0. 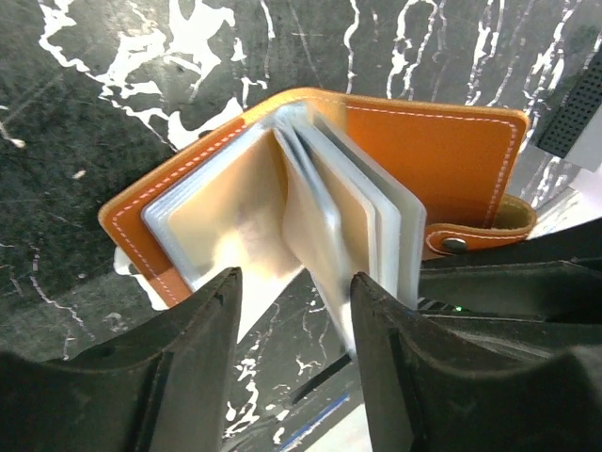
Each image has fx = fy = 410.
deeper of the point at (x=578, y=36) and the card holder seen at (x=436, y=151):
the point at (x=578, y=36)
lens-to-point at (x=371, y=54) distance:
16.6 cm
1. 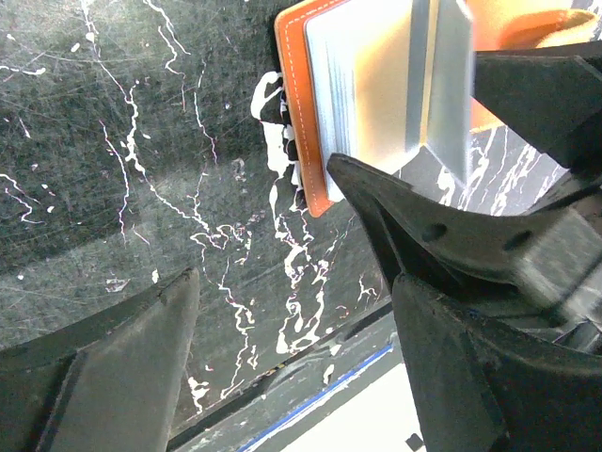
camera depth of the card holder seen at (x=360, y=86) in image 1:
18.3 cm
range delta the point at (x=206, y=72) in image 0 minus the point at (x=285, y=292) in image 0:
-10.1 cm
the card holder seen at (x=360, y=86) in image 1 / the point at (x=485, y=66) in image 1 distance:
6.2 cm
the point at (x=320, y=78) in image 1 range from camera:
17.0 cm
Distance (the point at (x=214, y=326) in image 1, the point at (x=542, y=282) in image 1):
18.1 cm
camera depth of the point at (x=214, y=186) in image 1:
17.7 cm
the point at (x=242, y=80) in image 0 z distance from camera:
13.5 cm
